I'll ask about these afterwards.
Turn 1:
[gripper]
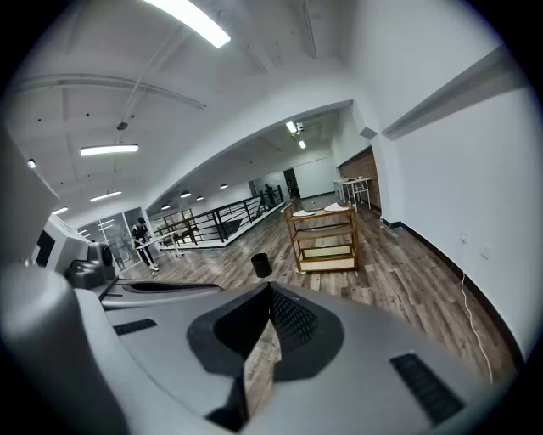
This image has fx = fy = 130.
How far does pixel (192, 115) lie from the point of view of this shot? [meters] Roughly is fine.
about 2.3 meters
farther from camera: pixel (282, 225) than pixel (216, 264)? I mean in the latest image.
yes
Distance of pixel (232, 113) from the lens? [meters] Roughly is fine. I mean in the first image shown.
about 2.1 meters
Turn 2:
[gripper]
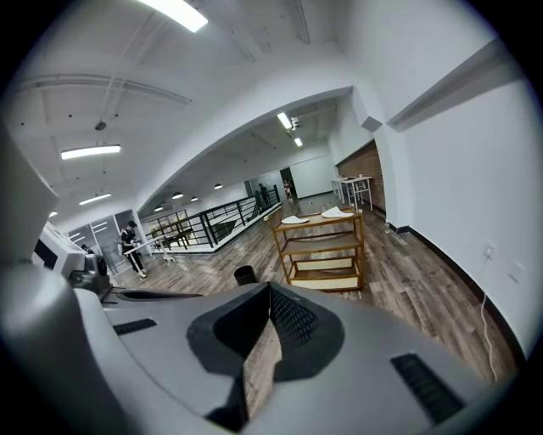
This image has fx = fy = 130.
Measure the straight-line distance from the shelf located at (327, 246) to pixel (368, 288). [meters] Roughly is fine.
about 0.6 meters
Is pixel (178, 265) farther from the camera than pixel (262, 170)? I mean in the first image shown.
no
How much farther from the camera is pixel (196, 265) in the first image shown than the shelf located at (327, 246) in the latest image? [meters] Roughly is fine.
1.6 meters
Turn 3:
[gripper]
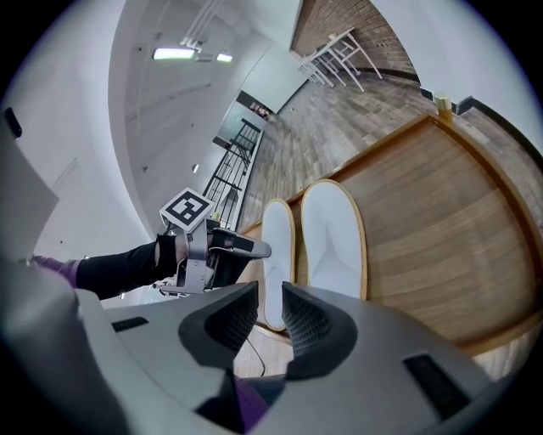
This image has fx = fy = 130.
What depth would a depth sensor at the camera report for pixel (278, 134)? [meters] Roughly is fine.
about 3.3 meters
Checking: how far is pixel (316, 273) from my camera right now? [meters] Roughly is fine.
about 0.2 meters
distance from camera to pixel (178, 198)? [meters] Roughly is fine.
about 0.2 meters
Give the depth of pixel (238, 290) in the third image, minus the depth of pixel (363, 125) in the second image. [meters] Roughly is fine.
-1.3 meters
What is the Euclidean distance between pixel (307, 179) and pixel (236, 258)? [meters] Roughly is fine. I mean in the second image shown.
about 5.1 meters
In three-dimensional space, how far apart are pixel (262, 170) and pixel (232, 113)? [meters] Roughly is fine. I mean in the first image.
about 3.4 meters
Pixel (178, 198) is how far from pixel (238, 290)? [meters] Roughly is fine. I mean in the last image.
about 0.2 meters
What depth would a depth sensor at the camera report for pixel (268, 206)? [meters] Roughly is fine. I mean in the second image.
about 5.8 meters
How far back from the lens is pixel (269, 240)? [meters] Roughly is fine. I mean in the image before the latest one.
about 2.7 meters
